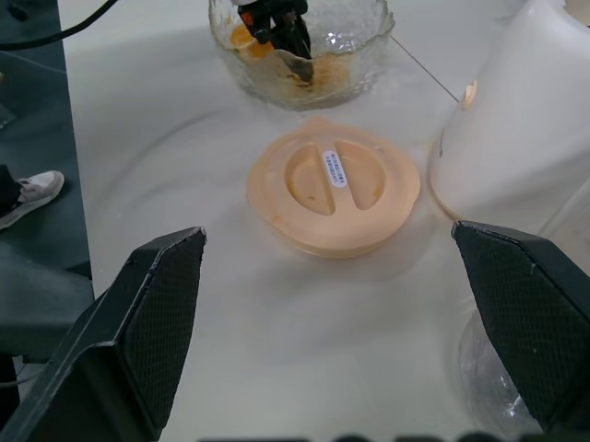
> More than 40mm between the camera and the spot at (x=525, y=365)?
yep
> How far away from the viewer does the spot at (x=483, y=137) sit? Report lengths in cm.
24.9cm
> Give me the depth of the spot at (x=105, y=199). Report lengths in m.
0.303m
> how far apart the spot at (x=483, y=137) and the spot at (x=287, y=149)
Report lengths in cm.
14.9cm
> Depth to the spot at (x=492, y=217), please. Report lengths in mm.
279mm
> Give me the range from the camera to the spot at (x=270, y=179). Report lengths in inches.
11.4in
